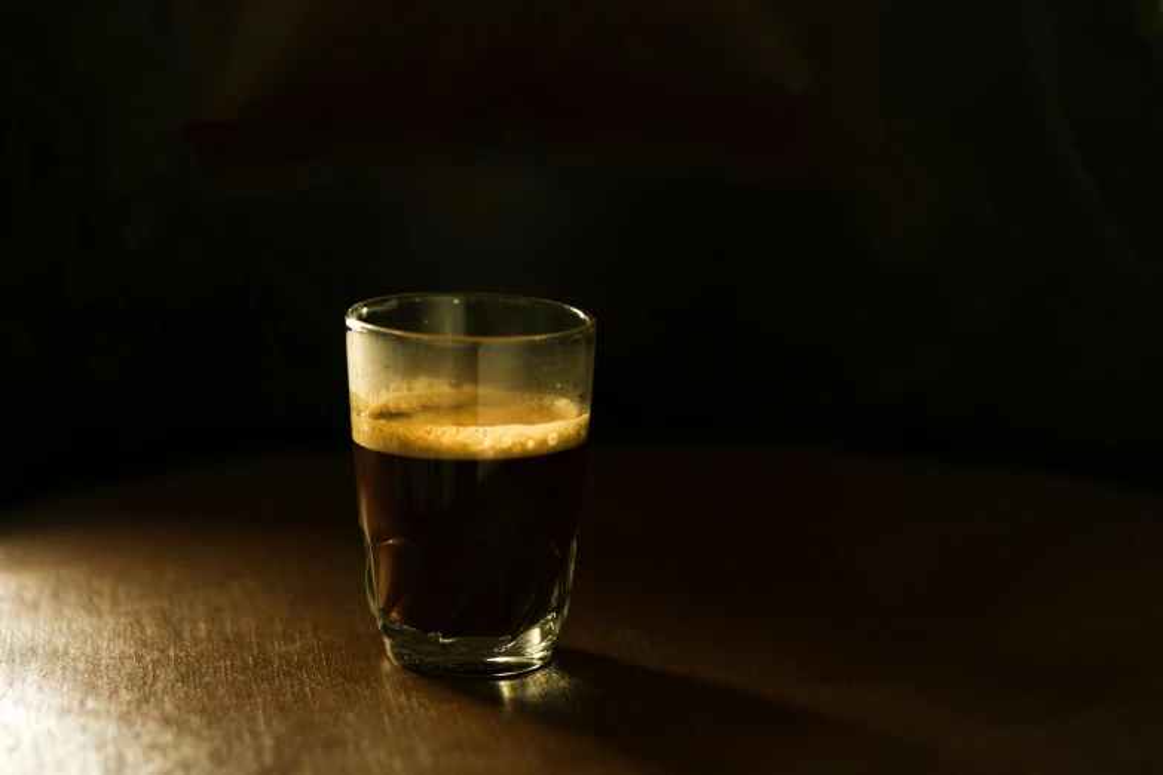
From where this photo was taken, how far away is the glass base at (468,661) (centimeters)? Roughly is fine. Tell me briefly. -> I'd say 57 centimetres.
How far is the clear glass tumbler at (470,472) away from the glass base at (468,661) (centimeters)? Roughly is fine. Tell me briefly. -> roughly 5 centimetres
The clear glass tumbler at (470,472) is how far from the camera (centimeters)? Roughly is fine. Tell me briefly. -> It's about 55 centimetres away.
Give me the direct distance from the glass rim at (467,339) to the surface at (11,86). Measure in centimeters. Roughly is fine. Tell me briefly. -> It's about 25 centimetres.
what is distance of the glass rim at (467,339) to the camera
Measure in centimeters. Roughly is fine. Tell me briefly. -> About 55 centimetres.
